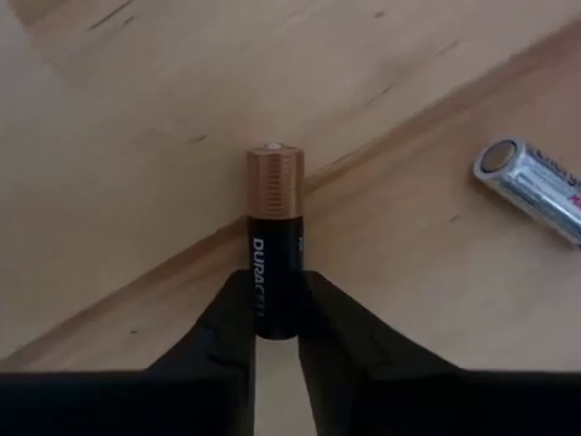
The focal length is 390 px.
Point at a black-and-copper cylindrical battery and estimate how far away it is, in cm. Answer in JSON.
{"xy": [276, 161], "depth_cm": 9.1}
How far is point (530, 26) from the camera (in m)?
0.100
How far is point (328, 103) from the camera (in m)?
0.099
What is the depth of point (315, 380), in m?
0.084
